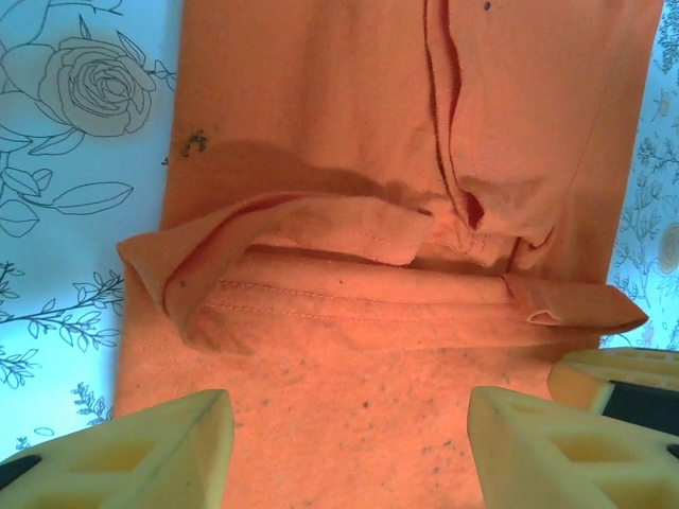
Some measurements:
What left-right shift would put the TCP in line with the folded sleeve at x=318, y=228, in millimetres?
10 millimetres left
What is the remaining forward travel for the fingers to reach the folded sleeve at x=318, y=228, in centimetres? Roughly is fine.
6 centimetres
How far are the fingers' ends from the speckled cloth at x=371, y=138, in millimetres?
101 millimetres
